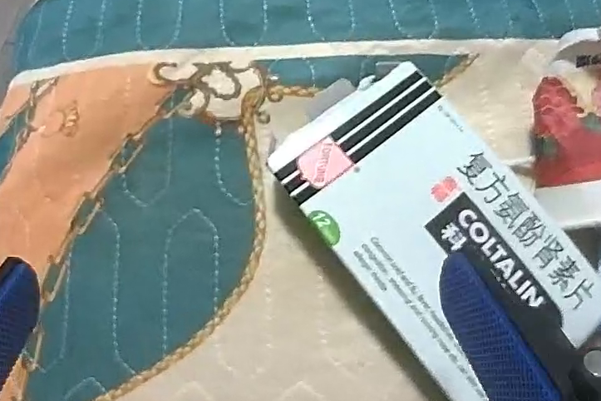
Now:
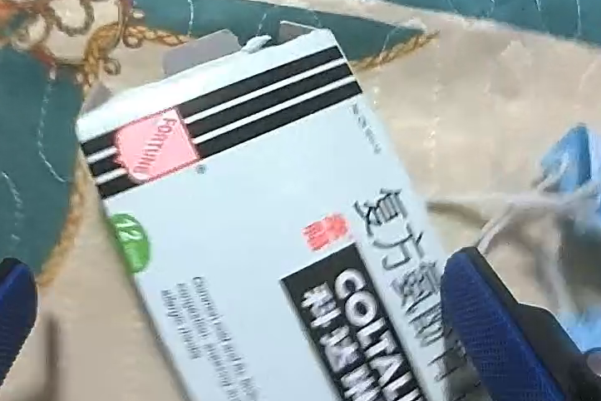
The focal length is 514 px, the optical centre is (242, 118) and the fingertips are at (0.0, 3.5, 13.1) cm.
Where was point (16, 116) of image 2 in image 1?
[194, 165]
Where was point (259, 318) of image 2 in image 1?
[417, 254]
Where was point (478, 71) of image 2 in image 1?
[510, 75]
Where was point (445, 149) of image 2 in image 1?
[500, 132]
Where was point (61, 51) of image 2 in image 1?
[221, 113]
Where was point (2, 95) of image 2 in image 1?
[178, 151]
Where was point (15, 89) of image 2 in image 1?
[189, 145]
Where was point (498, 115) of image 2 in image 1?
[530, 103]
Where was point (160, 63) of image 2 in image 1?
[301, 109]
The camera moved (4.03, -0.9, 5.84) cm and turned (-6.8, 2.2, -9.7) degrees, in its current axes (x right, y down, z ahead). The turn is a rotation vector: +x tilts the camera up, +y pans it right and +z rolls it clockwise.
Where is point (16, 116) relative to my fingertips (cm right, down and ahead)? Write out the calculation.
Match in image 1: (194, 165)
Lens distortion: too large to triangulate
Depth by eye ≈ 14.0 cm
Right of the camera ≈ -6.6 cm
Down from the camera ≈ 0.0 cm
From the fingertips = (right, down, depth) − fingertips = (-6.6, 0.0, 14.0) − (0.0, 3.5, 13.1) = (-6.6, -3.5, 0.9) cm
Would the fingertips close on that exact spot? no
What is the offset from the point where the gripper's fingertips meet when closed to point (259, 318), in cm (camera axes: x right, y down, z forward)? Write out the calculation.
Match in image 1: (417, 254)
Lens distortion: too large to triangulate
Depth by eye ≈ 10.8 cm
Right of the camera ≈ 0.4 cm
Down from the camera ≈ 4.5 cm
From the fingertips = (right, down, depth) − fingertips = (0.4, 4.5, 10.8) − (0.0, 3.5, 13.1) = (0.4, 1.0, -2.3) cm
Would the fingertips close on that exact spot? yes
